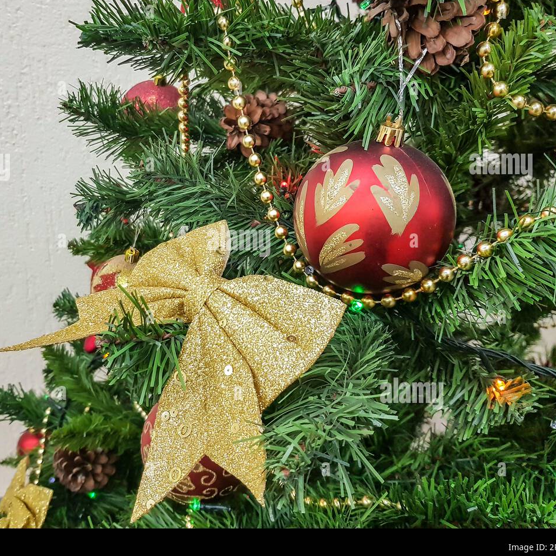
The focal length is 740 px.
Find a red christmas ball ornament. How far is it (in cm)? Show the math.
Location: (373, 217)
Endpoints: (294, 226), (454, 207)
Apparent size = √((454 - 294)² + (226 - 207)²) = 161 px
Physical size ≈ 7.9 cm
Distance = focal length × physical size / apparent size = 740 × 7.9 / 161 = 36.3 cm
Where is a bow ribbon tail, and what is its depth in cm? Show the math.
Location: (203, 419)
Endpoints: (136, 519), (216, 319)
Apparent size = √((216 - 136)² + (519 - 319)²) = 215 px
Physical size ≈ 10.2 cm
Distance = focal length × physical size / apparent size = 740 × 10.2 / 215 = 35.1 cm
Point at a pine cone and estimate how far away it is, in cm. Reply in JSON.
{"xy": [430, 27], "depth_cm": 37.7}
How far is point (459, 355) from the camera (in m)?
0.425
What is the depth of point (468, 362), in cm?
41.9
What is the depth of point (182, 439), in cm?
35.1
